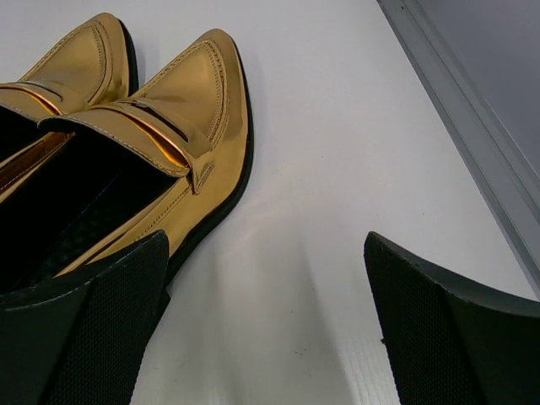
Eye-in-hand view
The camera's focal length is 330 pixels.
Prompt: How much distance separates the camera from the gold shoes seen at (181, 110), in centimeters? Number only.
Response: 21.1

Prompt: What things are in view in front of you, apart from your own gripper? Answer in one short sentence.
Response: A pair of shiny gold loafers is on a white surface with a grey strip along its right side.

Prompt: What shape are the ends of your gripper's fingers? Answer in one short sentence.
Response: They taper to narrow, rounded tips.

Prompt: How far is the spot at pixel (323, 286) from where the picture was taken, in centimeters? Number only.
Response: 21.9

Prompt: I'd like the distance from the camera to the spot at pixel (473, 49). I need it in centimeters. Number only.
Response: 36.0

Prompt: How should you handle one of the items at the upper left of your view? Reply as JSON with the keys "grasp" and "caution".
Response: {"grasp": "pinch one side wall of a single shoe, with one finger inside the opening and one outside", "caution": "grip gently so the shiny gold finish is not scratched or creased"}

